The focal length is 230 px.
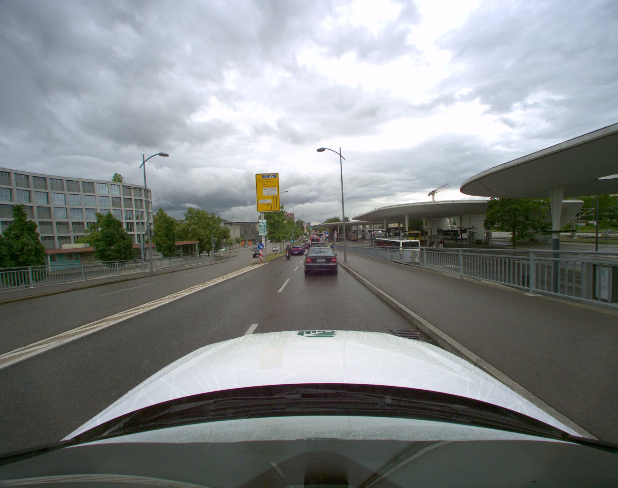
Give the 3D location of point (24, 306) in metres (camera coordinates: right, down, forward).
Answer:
(-9.26, 2.01, 7.42)

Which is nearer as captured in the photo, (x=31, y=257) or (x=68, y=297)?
(x=68, y=297)

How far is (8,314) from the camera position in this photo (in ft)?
20.8

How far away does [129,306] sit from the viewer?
6.38m

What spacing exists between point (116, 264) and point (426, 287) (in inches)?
753

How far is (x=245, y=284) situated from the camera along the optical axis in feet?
29.8

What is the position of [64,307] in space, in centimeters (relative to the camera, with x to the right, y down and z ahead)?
(-735, 189, 683)

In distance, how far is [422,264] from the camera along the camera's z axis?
10519 mm

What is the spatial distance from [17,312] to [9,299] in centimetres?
344

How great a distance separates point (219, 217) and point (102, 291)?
53.3 meters

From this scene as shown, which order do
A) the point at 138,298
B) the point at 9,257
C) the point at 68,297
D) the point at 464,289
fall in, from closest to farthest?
the point at 464,289 < the point at 138,298 < the point at 68,297 < the point at 9,257

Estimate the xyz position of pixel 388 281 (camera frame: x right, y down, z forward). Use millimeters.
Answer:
(2572, 1309, 7882)

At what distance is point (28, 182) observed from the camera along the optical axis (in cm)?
5476

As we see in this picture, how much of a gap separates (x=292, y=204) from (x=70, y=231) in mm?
71001

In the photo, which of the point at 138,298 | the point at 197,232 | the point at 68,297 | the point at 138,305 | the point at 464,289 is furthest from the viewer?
the point at 197,232

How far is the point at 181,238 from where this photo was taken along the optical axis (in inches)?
2113

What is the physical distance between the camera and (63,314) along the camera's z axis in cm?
590

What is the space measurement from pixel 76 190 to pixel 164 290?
7937 cm

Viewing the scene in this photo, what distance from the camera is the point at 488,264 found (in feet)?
21.4

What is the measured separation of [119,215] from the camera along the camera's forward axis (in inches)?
2694

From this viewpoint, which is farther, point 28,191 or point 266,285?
point 28,191

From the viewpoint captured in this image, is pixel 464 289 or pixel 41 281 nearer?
pixel 464 289

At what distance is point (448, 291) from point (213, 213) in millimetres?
61616
